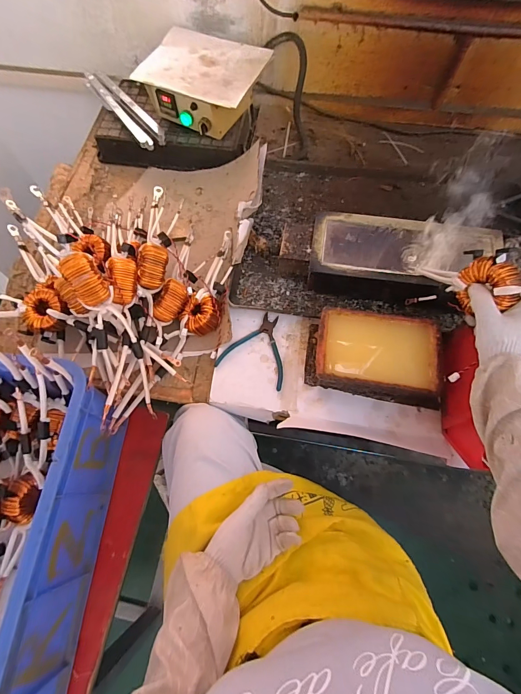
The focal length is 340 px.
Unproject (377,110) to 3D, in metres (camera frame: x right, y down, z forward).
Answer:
(0.301, -0.606, 0.868)

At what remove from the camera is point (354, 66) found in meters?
0.800

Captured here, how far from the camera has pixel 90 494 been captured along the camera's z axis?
1.848 feet

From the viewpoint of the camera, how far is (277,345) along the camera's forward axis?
633mm

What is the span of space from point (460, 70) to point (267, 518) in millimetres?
1034

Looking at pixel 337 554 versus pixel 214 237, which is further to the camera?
pixel 214 237

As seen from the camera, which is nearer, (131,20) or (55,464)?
(55,464)

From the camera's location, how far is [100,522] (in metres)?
0.581

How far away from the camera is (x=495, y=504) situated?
0.380 m

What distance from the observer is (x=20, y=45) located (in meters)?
0.872

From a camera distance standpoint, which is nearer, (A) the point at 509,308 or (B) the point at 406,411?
(A) the point at 509,308

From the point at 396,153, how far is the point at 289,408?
2.282 ft

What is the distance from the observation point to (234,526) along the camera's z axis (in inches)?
17.58

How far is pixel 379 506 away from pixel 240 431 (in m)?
0.854

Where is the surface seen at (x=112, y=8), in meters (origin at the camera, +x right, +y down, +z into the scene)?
(-0.334, -0.764, 0.764)

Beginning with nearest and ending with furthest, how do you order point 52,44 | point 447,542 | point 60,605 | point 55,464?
point 55,464 → point 60,605 → point 52,44 → point 447,542

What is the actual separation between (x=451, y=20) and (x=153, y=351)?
0.903 meters

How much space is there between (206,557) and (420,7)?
1.069m

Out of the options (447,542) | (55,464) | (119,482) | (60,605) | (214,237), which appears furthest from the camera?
(447,542)

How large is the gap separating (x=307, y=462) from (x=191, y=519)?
0.823 meters

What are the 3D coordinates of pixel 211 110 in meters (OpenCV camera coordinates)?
(-0.105, -0.503, 0.720)

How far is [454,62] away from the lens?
29.62 inches

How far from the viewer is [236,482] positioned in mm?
514
